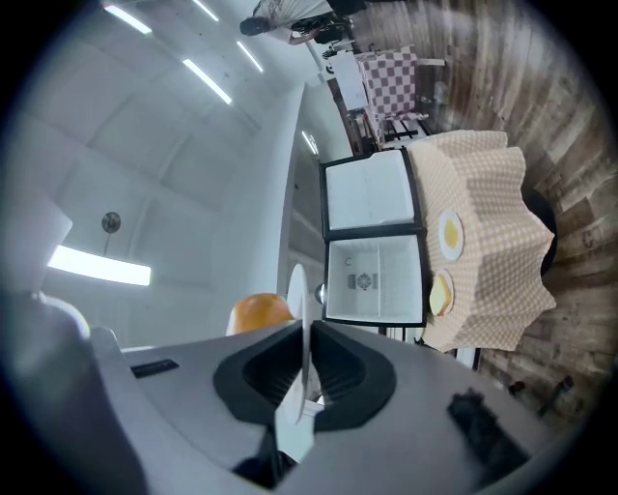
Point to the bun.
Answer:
[259,312]

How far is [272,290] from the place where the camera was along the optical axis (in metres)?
1.714

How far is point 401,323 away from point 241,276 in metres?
2.085

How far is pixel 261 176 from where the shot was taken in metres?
2.499

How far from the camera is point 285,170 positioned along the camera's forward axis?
87.75 inches

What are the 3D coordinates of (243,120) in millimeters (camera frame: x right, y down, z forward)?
(-1786, -3423, 2993)

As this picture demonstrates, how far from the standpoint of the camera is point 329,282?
0.670m

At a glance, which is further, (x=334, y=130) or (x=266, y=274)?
(x=334, y=130)

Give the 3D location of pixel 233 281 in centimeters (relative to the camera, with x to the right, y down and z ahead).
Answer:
(-120.3, 54.0, 209.9)

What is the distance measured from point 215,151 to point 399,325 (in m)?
3.839

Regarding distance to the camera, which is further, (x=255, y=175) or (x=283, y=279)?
(x=255, y=175)

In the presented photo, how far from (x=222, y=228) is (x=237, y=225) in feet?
1.446

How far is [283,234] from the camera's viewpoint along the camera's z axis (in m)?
1.941

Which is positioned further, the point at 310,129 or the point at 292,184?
the point at 310,129

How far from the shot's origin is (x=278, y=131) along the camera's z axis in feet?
9.114

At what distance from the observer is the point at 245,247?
2.150 meters

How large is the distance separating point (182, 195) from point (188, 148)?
0.955 metres

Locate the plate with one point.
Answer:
(297, 291)

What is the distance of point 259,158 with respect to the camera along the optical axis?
108.60 inches
